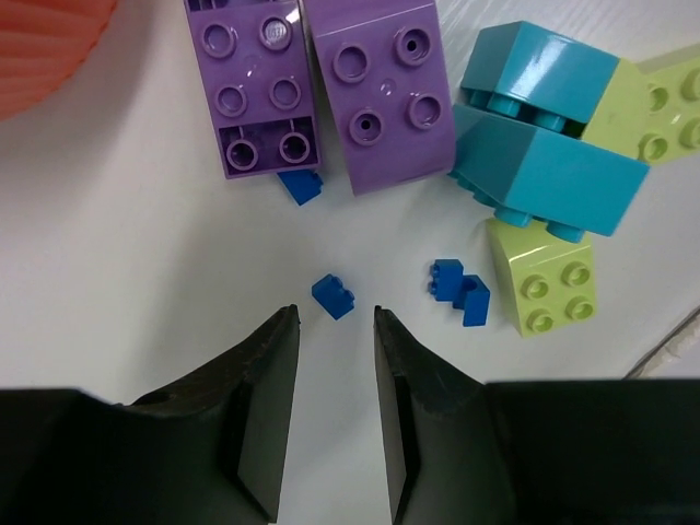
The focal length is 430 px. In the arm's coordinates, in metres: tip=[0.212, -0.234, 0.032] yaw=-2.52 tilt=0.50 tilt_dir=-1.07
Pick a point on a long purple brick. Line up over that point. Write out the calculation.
Long purple brick: at (248, 41)
Spot straight below the gripper: (333, 288)
Offset right in the picture: about -0.023 m
Offset up in the picture: about 0.087 m
Picture right, in the arm's axes = (cos(yaw), sin(yaw)) = (cos(-2.52), sin(-2.52)) = (-0.813, -0.582)
Picture up, in the arm's axes = (-sin(yaw), cos(yaw)) = (0.582, -0.813)
Move = offset right * picture right + offset up * picture up = -0.023 * (-0.813, -0.582) + 0.087 * (0.582, -0.813) = (0.069, -0.057) m
Goal = tip + move = (0.212, -0.234) + (0.069, -0.057) = (0.281, -0.291) m
Length of the move = sqrt(0.069^2 + (-0.057)^2) = 0.089 m
Already lined up (within 0.02 m)? 0.089 >= 0.02, so no
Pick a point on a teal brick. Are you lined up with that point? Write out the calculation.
Teal brick: at (523, 62)
Spot straight below the gripper: (333, 288)
Offset right in the picture: about 0.054 m
Offset up in the picture: about 0.081 m
Picture right, in the arm's axes = (cos(yaw), sin(yaw)) = (cos(-2.52), sin(-2.52)) = (-0.813, -0.582)
Picture up, in the arm's axes = (-sin(yaw), cos(yaw)) = (0.582, -0.813)
Move = offset right * picture right + offset up * picture up = 0.054 * (-0.813, -0.582) + 0.081 * (0.582, -0.813) = (0.003, -0.097) m
Goal = tip + move = (0.212, -0.234) + (0.003, -0.097) = (0.215, -0.331) m
Length of the move = sqrt(0.003^2 + (-0.097)^2) = 0.097 m
Lined up (within 0.02 m)? 0.097 >= 0.02, so no
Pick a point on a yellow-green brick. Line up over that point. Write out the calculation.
Yellow-green brick: at (545, 276)
Spot straight below the gripper: (333, 288)
Offset right in the picture: about 0.080 m
Offset up in the picture: about 0.008 m
Picture right, in the arm's axes = (cos(yaw), sin(yaw)) = (cos(-2.52), sin(-2.52)) = (-0.813, -0.582)
Picture up, in the arm's axes = (-sin(yaw), cos(yaw)) = (0.582, -0.813)
Move = offset right * picture right + offset up * picture up = 0.080 * (-0.813, -0.582) + 0.008 * (0.582, -0.813) = (-0.060, -0.053) m
Goal = tip + move = (0.212, -0.234) + (-0.060, -0.053) = (0.152, -0.287) m
Length of the move = sqrt((-0.060)^2 + (-0.053)^2) = 0.080 m
Already lined up (within 0.02 m)? 0.080 >= 0.02, so no
